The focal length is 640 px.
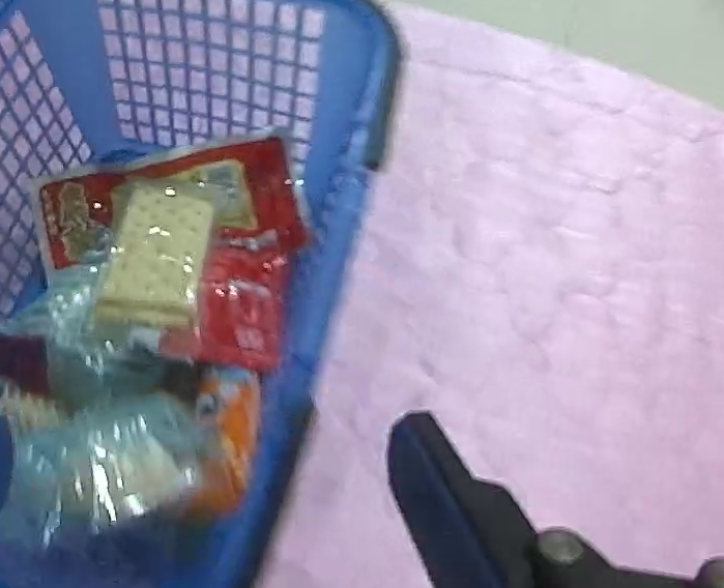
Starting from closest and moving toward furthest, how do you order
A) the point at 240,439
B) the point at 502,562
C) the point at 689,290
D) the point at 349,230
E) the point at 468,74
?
the point at 502,562
the point at 349,230
the point at 240,439
the point at 689,290
the point at 468,74

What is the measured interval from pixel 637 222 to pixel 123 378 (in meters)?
0.316

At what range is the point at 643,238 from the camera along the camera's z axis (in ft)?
1.230

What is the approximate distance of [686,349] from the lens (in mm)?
348

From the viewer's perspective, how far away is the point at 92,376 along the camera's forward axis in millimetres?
240

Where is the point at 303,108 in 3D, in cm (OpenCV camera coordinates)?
(-2.8, -9.5, 31.4)

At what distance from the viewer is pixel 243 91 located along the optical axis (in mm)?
312

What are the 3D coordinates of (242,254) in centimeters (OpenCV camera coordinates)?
(-5.5, -1.9, 29.1)

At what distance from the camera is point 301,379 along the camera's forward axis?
0.582ft

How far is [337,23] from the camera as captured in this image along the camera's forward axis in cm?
26.3

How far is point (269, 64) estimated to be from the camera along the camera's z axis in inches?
11.54

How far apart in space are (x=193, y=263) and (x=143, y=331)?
0.036m

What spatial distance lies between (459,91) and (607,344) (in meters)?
0.184

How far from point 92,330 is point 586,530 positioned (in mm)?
258

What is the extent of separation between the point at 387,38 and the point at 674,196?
0.851ft

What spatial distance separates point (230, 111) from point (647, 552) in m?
0.327

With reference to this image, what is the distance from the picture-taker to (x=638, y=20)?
1.166 m

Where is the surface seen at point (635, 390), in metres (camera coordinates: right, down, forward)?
(0.157, 0.055, 0.332)

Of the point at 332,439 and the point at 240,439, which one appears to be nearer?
the point at 240,439

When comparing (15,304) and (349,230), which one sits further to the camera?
(15,304)

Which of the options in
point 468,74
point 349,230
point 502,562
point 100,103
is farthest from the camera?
point 468,74

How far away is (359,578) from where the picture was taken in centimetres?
27.2
